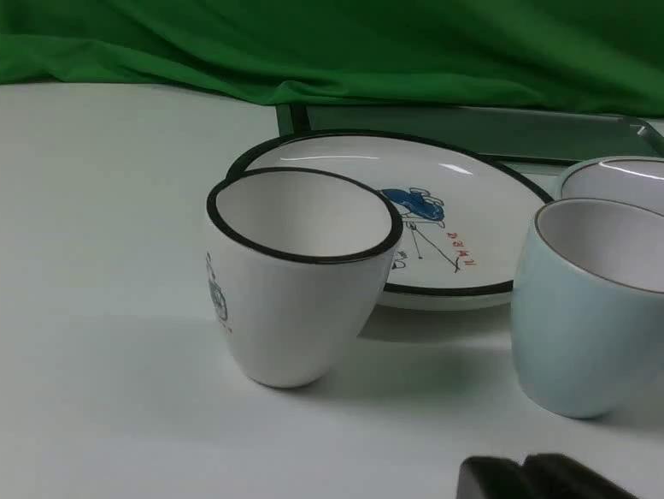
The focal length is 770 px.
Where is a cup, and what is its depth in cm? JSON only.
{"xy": [603, 317], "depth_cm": 28.5}
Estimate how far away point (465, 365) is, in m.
0.36
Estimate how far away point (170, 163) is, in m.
0.51
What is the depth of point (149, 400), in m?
0.32
